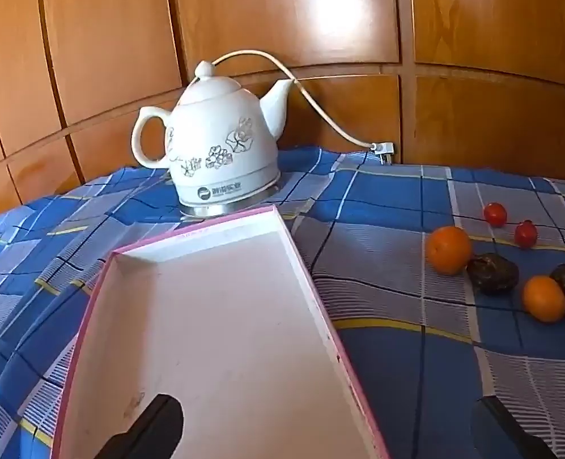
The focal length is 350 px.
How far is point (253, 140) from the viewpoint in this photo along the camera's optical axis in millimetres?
430

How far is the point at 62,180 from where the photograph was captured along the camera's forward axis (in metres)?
0.827

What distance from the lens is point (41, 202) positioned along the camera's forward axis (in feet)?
2.423

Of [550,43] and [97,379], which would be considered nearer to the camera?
[97,379]

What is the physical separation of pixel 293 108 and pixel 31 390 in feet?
1.779

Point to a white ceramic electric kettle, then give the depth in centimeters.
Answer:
(221, 156), 41.7 centimeters

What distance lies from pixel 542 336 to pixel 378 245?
0.176 metres

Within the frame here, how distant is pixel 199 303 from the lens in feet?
0.955

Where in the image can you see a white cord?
(317, 110)

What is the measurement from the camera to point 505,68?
1.384 feet

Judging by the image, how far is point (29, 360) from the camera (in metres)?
0.244

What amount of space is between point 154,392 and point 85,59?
2.442 feet

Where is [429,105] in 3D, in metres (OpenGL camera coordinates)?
(0.225, 0.208, -0.500)

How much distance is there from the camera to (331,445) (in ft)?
0.523

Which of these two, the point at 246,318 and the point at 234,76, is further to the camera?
the point at 234,76

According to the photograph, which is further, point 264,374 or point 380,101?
point 380,101

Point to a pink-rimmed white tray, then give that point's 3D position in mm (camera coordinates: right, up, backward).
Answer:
(224,363), at (-42, -91, -227)

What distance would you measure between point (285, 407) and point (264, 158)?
0.330 m

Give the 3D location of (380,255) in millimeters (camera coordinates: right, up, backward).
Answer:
(91, -23, -316)

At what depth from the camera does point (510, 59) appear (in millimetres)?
412
